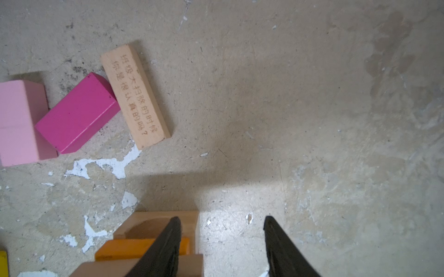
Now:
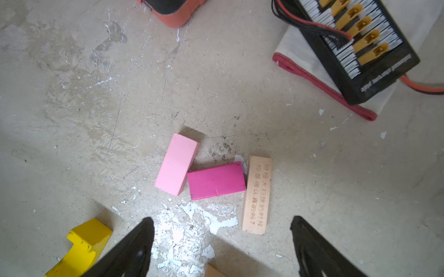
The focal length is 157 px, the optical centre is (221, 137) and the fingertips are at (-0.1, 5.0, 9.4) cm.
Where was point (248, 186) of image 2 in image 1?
[116, 94]
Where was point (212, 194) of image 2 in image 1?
[80, 132]
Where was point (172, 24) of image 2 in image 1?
out of view
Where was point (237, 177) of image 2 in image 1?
[97, 91]
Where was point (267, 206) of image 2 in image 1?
[152, 104]
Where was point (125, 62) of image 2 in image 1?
out of view
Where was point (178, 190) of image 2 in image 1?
[37, 153]
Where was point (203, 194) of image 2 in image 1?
[70, 137]
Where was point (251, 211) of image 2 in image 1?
[136, 122]
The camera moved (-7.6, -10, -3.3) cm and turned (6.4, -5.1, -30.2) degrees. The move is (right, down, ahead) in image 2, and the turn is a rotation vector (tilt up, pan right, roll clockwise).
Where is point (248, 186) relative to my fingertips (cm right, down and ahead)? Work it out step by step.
Match in image 1: (116, 94)
Lens distortion: small
Corrected for the turn = (116, 94) rotated by (-6.4, 5.1, 30.2) degrees = (166, 74)
Shift in y = 74 - 186 = -112 px
Pixels from centre = 74 - 137 = -63 px
Depth = (focal length × move down - pixels from centre × move ahead) / shift = (157 × (-10) - (-63) × (-3.3)) / (-112) = (-1570 - 207.9) / (-112) = -1777.9 / (-112) = 15.9 cm
Right of the camera ≈ 2.7 cm
Down from the camera ≈ 4.6 cm
From the fingertips = (right, down, depth) - fingertips = (2.7, 4.6, 15.9) - (-0.1, 5.0, 9.4) = (2.8, -0.4, 6.5) cm
Would the fingertips close on that exact spot? no
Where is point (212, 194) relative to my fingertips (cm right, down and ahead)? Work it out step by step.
Match in image 1: (80, 132)
Lens distortion: small
Corrected for the turn = (80, 132) rotated by (-6.4, 5.1, 30.2) degrees = (120, 88)
Shift in y = 88 - 194 = -106 px
Pixels from centre = 88 - 137 = -49 px
Depth = (focal length × move down - pixels from centre × move ahead) / shift = (157 × (-10) - (-49) × (-3.3)) / (-106) = (-1570 - 161.7) / (-106) = -1731.7 / (-106) = 16.3 cm
Right of the camera ≈ -1.0 cm
Down from the camera ≈ 5.6 cm
From the fingertips = (right, down, depth) - fingertips = (-1.0, 5.6, 16.3) - (-0.1, 5.0, 9.4) = (-0.9, 0.6, 6.9) cm
Would the fingertips close on that exact spot? no
